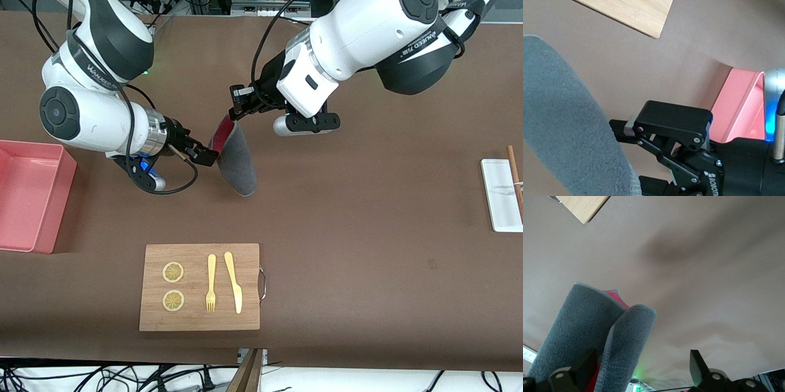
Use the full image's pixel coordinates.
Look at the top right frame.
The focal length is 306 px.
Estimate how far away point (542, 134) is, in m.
0.17
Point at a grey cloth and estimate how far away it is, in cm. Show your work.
Pixel: (554, 127)
Opposite edges: (539, 158), (600, 109)
Span in pixels = sqrt((600 - 539)**2 + (158 - 109)**2) = 78 px
Real span ~ 4.5 cm
Depth = focal length * real span / span in pixels = 306 * 4.5 / 78 = 17.7 cm
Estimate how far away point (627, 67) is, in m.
0.67
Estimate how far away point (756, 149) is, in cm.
29.6
